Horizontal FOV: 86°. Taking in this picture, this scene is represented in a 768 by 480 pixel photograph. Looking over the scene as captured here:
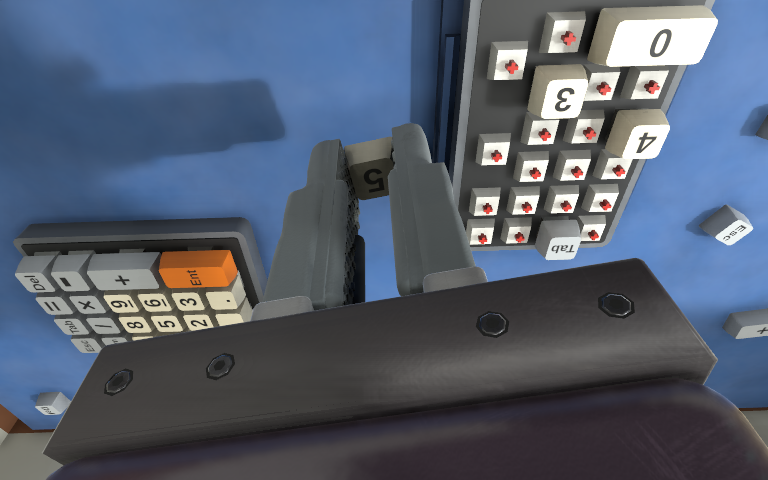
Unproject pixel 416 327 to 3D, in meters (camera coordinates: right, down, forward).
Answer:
(0.005, 0.014, 0.064)

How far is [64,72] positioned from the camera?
18.2cm

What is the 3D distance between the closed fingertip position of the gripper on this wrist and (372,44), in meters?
0.062

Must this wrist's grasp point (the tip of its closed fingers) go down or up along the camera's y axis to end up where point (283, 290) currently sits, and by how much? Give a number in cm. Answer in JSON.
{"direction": "down", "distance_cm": 3.8}

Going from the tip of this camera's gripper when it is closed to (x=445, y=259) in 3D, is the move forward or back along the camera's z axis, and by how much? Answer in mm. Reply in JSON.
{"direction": "back", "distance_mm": 64}

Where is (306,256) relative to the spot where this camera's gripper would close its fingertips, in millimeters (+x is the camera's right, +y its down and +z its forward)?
(-15, 31, -54)

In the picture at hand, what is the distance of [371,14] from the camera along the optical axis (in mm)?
169

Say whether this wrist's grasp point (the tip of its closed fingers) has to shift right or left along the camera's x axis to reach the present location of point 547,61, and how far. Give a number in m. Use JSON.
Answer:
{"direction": "right", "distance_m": 0.068}

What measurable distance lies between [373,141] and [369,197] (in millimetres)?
20

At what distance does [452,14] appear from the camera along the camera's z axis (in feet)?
0.540

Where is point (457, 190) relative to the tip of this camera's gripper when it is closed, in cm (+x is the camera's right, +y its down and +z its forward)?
(4.0, 0.2, 5.2)

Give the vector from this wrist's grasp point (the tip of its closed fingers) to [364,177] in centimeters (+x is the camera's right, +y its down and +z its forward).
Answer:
(-0.3, 0.5, -0.9)

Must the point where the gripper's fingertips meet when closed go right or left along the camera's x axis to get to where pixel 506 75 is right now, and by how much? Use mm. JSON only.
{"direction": "right", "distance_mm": 51}

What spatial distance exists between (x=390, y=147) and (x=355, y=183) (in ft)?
0.056

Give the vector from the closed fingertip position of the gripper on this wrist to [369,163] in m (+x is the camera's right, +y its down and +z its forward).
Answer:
(-0.001, 0.001, -0.013)

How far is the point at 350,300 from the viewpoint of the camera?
10.9 centimetres

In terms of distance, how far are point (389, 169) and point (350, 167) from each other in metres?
0.013

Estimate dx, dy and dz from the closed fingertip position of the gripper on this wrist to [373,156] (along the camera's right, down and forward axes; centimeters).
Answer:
(0.0, -0.1, -1.2)

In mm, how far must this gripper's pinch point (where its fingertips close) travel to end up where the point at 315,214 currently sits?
49

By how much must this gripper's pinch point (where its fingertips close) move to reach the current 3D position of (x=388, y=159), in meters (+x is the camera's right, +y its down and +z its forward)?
(0.005, 0.000, -0.013)
